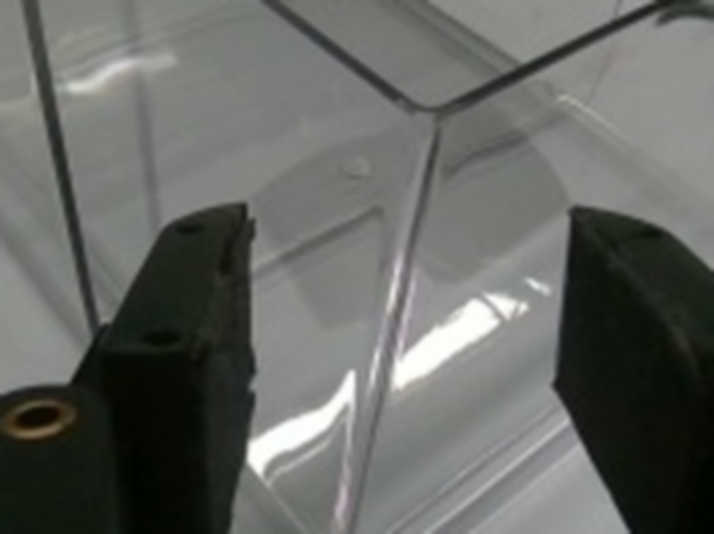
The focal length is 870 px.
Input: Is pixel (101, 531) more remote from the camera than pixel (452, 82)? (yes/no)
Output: No.
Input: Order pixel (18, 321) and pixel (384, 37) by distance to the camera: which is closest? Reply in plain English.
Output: Pixel (18, 321).
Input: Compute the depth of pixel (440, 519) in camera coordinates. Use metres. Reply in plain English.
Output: 0.16m from the camera.
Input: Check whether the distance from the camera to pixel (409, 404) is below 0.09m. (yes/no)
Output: No.
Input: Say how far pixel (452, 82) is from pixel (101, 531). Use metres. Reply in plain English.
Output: It's about 0.22m.
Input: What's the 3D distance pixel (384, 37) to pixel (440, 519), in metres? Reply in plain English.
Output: Looks like 0.16m.
